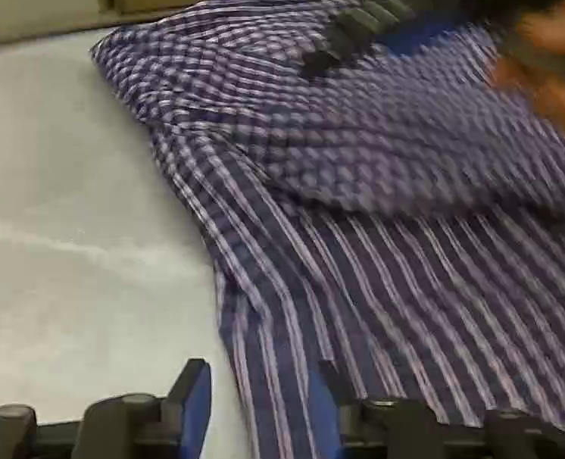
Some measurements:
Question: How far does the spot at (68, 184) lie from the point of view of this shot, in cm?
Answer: 31.1 cm

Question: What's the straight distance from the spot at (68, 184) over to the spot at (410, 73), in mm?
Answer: 253 mm

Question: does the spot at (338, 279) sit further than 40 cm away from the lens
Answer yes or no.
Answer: no

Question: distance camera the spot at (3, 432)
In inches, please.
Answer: 3.3 in

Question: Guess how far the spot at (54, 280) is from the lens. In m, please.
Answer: 0.254 m

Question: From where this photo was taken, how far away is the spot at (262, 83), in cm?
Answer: 37.3 cm

